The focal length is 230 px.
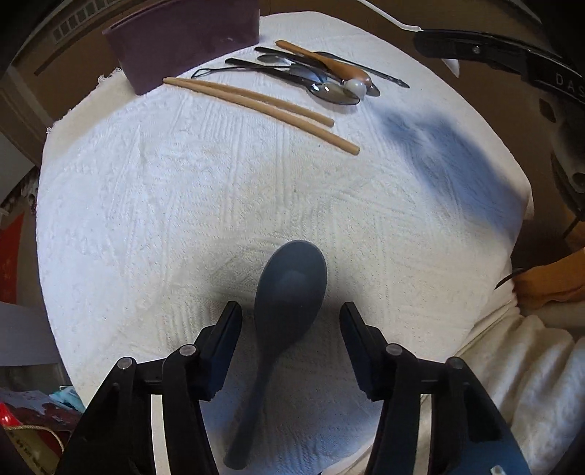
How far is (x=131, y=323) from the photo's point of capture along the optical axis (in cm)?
11.5

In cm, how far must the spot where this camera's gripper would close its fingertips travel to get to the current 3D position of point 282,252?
3.3

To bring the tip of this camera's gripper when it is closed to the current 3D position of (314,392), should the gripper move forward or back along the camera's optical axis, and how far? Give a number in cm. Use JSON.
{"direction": "back", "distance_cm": 1.8}

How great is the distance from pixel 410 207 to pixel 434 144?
0.09m

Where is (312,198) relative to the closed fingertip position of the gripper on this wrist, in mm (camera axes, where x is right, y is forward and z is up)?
(14, 14, 68)

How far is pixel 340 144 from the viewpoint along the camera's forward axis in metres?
0.16

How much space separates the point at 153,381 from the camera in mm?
61

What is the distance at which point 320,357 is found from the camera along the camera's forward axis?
0.389ft

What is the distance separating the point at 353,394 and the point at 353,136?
7.37 inches

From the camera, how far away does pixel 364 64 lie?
20.5 centimetres

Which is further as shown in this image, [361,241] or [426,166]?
[426,166]

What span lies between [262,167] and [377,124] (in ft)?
0.38

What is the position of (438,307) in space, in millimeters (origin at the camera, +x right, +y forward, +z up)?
(103, 129, -41)

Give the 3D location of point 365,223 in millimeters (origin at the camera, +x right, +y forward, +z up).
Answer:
(48, 142, 17)

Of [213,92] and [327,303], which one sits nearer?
[327,303]

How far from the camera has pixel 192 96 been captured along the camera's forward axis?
0.17 metres

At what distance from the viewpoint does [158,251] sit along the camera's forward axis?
130 millimetres

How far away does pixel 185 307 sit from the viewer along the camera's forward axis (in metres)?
0.12

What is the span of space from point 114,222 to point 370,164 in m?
0.20

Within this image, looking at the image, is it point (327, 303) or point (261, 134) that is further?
point (261, 134)

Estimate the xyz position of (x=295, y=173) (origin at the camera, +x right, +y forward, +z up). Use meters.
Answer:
(0.003, 0.149, 0.052)

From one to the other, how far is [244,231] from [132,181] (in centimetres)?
10.8

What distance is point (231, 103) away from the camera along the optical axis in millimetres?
168

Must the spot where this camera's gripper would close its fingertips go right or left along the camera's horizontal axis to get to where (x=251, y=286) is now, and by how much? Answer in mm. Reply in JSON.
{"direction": "left", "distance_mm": 23}

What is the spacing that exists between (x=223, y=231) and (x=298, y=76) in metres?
0.17
